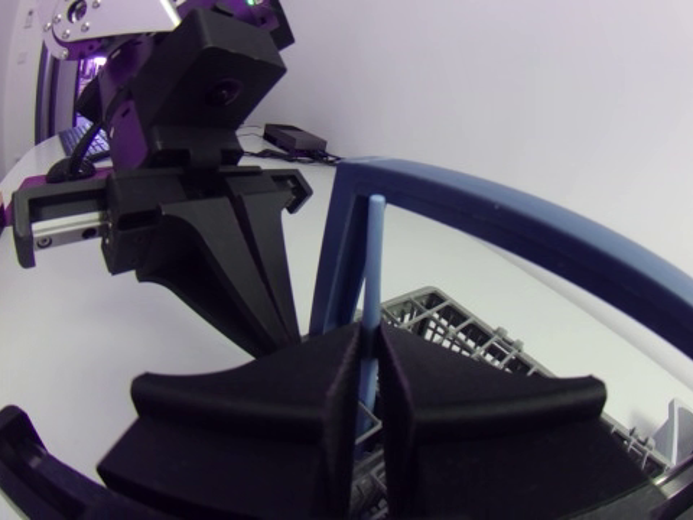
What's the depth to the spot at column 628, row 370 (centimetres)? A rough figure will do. 36
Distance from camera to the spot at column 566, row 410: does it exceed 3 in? No.
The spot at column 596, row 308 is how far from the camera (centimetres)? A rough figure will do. 49
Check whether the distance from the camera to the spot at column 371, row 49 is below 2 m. Yes.
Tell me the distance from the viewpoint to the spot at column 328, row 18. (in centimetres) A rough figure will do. 95
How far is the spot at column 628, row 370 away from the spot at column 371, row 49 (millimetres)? 1003
